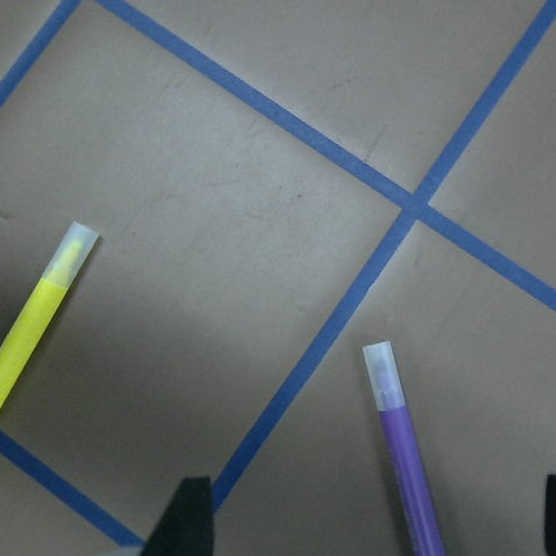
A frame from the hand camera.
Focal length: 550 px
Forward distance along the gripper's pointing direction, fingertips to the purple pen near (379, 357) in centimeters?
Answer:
13.5 centimeters.
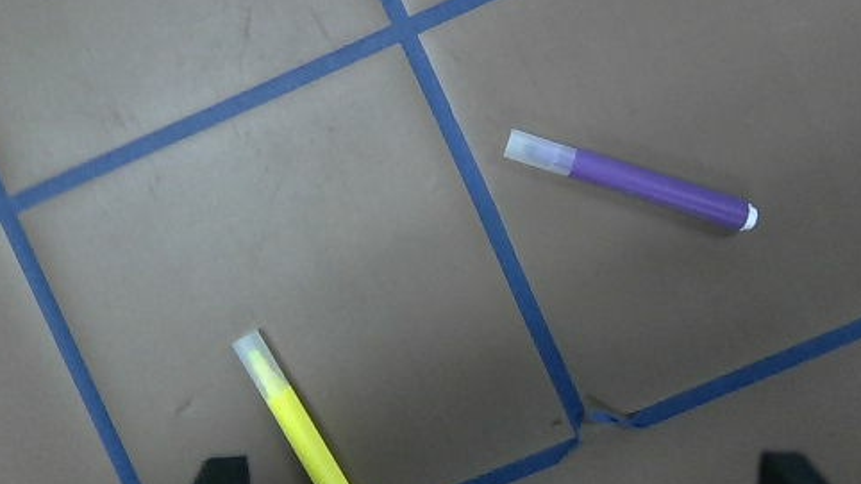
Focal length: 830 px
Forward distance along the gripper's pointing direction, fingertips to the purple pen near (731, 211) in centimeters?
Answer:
26.1 centimeters.
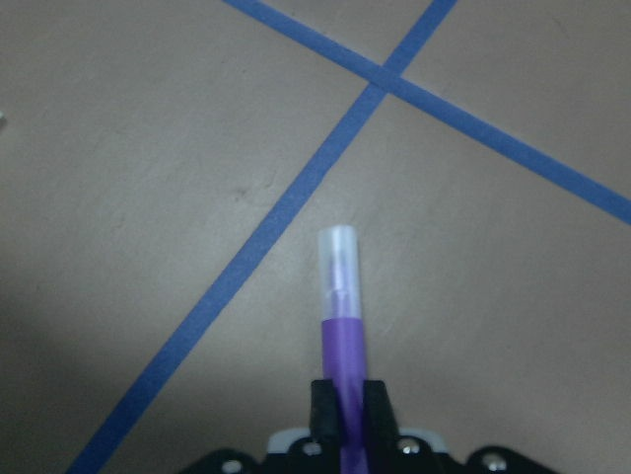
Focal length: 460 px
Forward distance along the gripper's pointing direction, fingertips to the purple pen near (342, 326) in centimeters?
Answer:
0.6 centimeters.
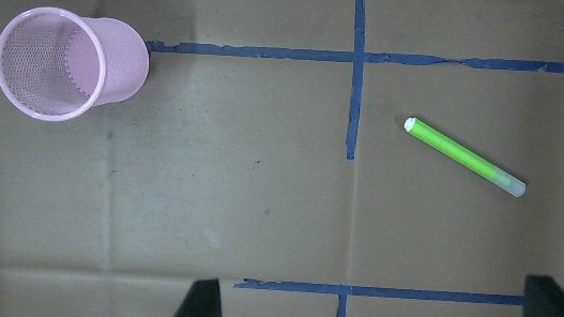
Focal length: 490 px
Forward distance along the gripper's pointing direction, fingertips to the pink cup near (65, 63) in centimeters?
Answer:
32.6 centimeters.
